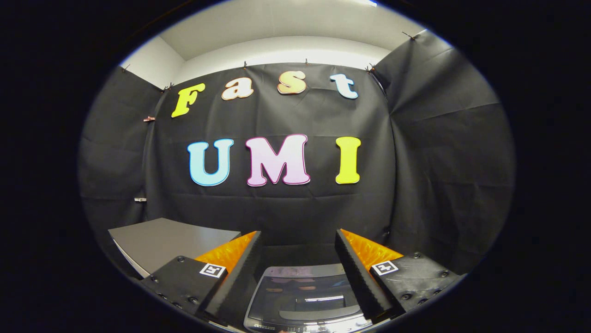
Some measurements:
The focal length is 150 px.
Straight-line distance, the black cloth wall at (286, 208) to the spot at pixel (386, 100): 111.8 centimeters.
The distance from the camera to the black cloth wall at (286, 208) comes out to 82.0 centimeters.
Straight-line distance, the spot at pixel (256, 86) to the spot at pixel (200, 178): 78.0 centimeters.
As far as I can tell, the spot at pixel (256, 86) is 83.7 centimeters from the camera.
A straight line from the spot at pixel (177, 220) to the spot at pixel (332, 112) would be 134.6 centimeters long.
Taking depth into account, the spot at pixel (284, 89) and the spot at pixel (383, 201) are 104.8 centimeters apart.
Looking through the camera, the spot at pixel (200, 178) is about 79.3 centimeters away.
